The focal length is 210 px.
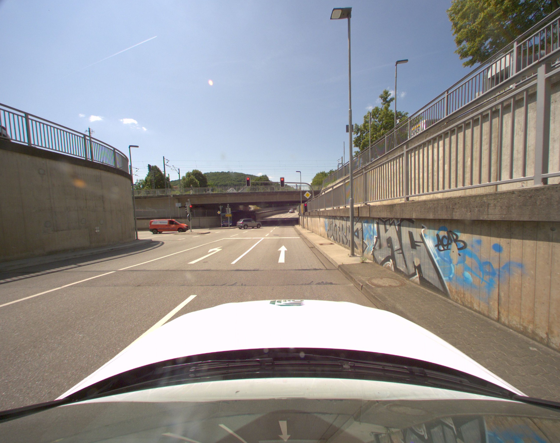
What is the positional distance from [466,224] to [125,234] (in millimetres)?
17006

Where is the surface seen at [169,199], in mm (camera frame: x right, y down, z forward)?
(-21761, -3854, 39928)

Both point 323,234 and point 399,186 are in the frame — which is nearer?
point 399,186

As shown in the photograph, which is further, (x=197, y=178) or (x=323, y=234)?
(x=197, y=178)

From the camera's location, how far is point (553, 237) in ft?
6.74

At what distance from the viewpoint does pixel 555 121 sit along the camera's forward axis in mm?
2084

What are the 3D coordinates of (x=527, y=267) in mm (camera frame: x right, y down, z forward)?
(2658, 513, 2287)

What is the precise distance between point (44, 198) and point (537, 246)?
14.2m

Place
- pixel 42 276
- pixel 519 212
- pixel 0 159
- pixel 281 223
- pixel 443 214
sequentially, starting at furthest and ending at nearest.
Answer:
pixel 281 223, pixel 0 159, pixel 42 276, pixel 443 214, pixel 519 212

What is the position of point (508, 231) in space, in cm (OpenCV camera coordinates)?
(265, 13, 248)

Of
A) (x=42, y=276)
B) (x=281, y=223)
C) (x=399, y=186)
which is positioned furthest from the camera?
(x=281, y=223)

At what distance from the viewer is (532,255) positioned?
2.25 metres

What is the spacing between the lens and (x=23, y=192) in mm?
8008

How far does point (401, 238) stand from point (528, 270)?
8.10 ft

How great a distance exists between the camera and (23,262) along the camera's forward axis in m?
7.34

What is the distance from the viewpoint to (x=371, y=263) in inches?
242

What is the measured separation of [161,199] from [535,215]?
150 feet

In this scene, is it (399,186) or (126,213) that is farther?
(126,213)

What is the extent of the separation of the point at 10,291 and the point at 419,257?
8.84 meters

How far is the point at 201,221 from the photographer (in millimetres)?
40557

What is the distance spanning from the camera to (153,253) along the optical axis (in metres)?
9.88

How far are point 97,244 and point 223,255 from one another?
7.62m

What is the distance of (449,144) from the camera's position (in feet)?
11.2
